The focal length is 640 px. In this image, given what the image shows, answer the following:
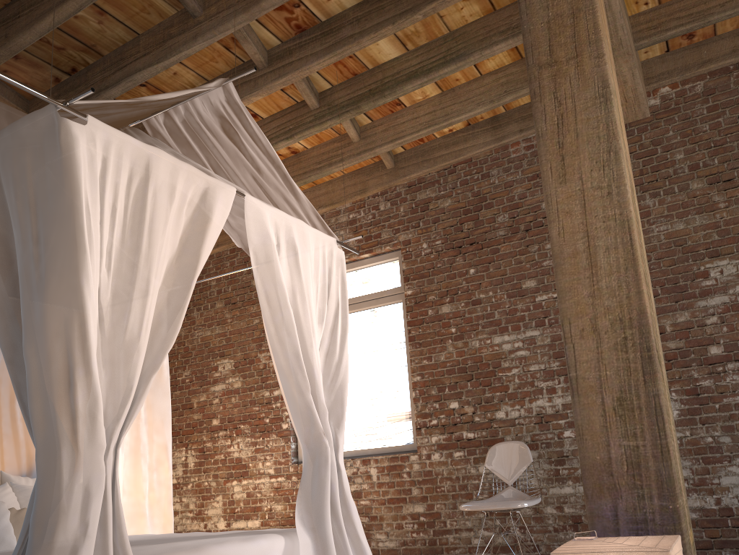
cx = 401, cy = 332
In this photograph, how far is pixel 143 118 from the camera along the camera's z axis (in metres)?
3.36

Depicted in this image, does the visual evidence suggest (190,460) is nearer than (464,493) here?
No

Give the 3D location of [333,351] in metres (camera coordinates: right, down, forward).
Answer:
(-0.38, 0.10, 3.51)

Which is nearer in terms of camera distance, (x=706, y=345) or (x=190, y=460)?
(x=706, y=345)

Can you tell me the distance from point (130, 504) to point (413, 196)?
3.34 m

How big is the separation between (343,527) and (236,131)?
2.13 m

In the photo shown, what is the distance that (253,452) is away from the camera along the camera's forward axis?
6.06 metres

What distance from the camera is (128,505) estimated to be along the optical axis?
426 centimetres

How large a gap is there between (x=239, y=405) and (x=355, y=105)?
3.13 metres

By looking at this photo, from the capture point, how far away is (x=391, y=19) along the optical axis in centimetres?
377

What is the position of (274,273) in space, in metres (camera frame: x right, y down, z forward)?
(-0.62, -0.29, 3.12)

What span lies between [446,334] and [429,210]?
3.68ft

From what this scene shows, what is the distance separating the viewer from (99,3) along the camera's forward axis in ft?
12.0

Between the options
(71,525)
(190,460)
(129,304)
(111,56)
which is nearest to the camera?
(71,525)

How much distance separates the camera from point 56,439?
2.06 metres

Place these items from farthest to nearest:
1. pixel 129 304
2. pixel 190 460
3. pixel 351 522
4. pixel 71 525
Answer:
pixel 190 460 > pixel 351 522 > pixel 129 304 > pixel 71 525

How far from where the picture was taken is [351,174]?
594 centimetres

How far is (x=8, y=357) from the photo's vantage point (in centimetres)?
223

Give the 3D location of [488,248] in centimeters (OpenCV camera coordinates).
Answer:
(71, -69, 525)

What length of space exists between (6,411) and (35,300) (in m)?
2.42

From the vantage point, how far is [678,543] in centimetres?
180

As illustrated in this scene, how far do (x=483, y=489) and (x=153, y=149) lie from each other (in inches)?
138

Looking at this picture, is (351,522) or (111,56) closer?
(351,522)
